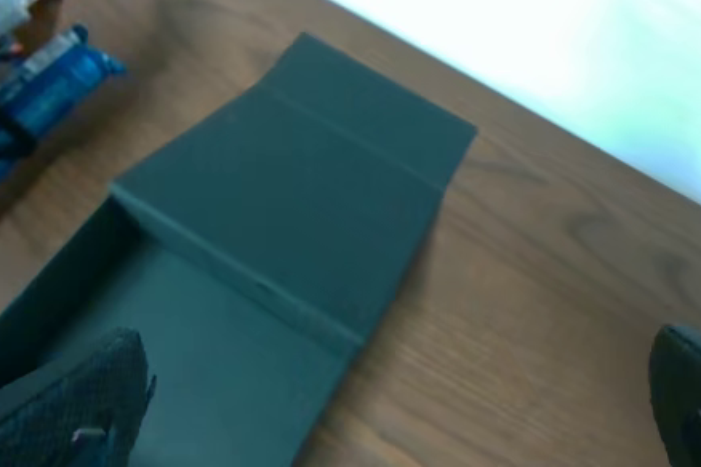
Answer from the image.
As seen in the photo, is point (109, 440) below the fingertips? Yes
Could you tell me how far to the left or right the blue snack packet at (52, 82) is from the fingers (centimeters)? Left 27.4 cm
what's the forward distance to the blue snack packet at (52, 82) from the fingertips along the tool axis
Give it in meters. About 0.333 m
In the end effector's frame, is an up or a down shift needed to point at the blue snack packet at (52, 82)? Down
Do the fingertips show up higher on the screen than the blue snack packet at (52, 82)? No
